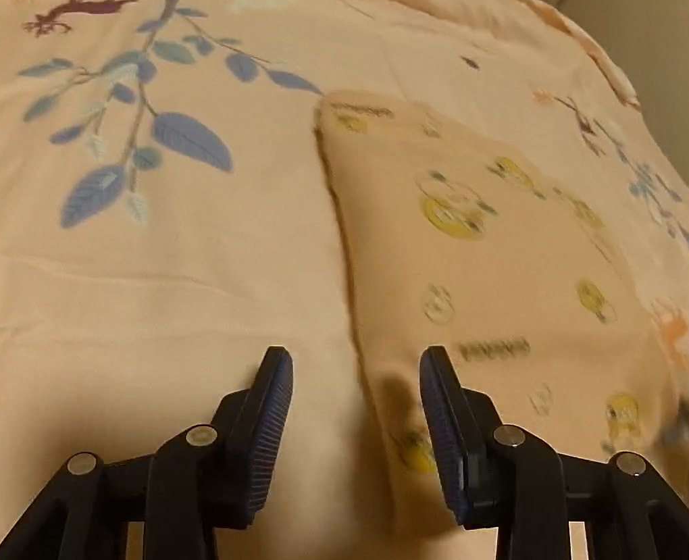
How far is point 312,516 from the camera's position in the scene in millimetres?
120

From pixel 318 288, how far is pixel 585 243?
16.8 centimetres

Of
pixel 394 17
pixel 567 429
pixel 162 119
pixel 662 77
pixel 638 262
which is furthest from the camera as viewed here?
pixel 662 77

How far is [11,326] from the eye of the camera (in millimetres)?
114

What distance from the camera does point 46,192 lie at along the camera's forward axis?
14.8cm

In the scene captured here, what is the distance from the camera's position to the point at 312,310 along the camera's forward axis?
167 mm

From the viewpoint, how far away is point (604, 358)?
181 mm

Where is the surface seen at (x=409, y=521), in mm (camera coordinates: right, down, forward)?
(21, 83, 124)

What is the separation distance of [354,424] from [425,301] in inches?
2.11

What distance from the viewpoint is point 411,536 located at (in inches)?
4.90

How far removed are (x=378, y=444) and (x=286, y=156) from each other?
0.151 meters

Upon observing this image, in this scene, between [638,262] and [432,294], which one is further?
[638,262]

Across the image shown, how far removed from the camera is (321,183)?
0.211 meters

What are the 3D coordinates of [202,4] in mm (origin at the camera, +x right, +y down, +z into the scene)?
(-134, -251, 307)

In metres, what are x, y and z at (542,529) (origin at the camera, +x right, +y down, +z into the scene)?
(0.030, 0.040, 0.052)

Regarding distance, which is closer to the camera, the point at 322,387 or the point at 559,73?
the point at 322,387

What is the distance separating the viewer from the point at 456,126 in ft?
0.888

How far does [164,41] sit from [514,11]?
0.608 metres

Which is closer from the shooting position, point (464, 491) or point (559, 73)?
point (464, 491)

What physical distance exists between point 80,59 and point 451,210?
0.256 metres

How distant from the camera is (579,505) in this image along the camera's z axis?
0.063m

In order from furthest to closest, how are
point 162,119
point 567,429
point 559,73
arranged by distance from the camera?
1. point 559,73
2. point 162,119
3. point 567,429

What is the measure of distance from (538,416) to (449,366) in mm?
77
